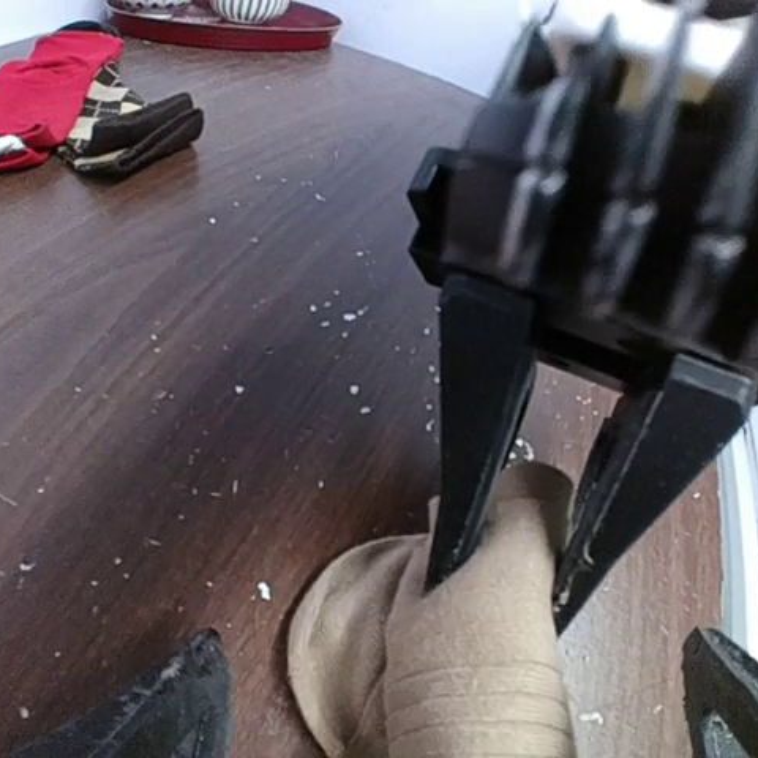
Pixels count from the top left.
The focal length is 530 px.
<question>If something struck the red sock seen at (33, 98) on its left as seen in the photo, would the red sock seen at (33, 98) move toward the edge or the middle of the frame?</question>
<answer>the middle</answer>
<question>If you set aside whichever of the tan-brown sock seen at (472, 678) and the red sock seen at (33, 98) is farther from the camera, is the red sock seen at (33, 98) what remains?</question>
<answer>no</answer>
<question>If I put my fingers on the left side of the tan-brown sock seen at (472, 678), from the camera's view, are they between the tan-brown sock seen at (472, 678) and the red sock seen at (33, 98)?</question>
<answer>yes</answer>
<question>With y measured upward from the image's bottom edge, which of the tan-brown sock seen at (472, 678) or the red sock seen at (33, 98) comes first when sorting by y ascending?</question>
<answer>the tan-brown sock</answer>
